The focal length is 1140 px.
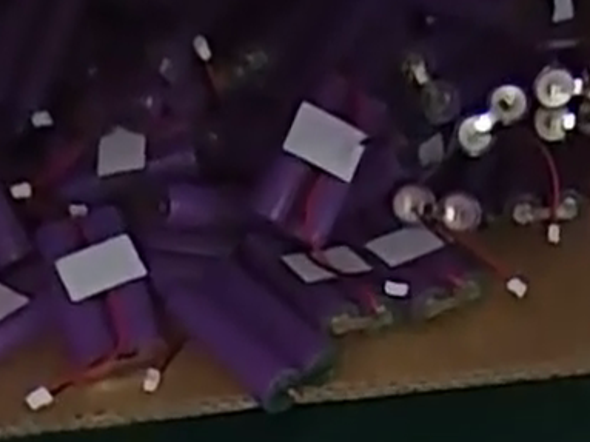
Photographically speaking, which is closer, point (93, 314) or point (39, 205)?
point (93, 314)

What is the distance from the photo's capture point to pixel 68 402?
419 mm

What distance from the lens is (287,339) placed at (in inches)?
16.53

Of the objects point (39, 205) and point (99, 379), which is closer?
point (99, 379)

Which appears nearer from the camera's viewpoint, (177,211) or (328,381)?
(328,381)

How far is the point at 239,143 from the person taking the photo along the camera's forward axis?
471 mm

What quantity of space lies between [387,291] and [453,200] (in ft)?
0.17

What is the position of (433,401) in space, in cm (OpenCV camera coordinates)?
(5.1, 6.7, 41.8)

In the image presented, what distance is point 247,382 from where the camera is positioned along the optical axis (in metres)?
0.41

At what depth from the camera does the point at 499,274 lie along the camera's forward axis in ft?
1.43

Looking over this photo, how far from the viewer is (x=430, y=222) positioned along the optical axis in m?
0.46

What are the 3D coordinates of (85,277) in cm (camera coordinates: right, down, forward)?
(-7.9, 2.2, 43.5)

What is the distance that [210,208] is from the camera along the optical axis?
0.46 m

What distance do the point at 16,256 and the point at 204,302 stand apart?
8.2 cm

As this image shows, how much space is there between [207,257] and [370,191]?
2.83 inches

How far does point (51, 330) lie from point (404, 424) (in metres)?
0.14

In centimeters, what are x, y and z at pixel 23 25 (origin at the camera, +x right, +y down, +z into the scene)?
(-11.7, -8.3, 50.6)

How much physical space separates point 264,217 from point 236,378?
0.252ft

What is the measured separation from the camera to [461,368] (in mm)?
421

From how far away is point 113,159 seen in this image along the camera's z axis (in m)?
0.48
